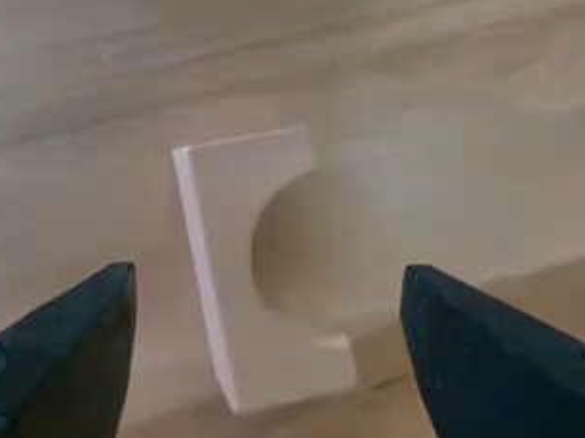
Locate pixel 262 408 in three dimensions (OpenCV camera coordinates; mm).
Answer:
(-9, 52, 172)

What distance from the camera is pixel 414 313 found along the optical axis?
0.106 m

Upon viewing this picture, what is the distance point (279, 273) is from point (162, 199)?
0.038 m

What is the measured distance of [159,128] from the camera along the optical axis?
158mm

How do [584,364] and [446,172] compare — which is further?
[446,172]

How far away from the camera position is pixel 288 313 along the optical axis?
0.564ft

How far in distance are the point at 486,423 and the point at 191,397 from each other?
0.329ft

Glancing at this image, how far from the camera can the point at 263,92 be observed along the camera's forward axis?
6.46 inches

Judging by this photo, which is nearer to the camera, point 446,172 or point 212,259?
point 212,259

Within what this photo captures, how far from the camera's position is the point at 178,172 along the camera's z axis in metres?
0.160

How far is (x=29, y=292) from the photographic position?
0.506ft

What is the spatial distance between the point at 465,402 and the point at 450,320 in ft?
0.037

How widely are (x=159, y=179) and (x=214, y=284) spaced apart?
0.101ft

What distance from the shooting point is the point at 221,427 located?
6.72 inches

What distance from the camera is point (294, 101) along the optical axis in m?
0.166

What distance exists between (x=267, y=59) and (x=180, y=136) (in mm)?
31

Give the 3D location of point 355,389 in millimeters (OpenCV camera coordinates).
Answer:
(17, 48, 179)

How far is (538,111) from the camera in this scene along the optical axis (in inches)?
7.26

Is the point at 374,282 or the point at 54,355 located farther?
the point at 374,282

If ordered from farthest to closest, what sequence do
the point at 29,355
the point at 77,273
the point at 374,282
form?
the point at 374,282 > the point at 77,273 > the point at 29,355

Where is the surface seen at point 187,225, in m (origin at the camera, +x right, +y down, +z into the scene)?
(-0.028, 0.002, 0.162)

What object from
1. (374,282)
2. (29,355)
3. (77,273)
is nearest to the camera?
(29,355)

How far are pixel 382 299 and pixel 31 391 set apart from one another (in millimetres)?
128
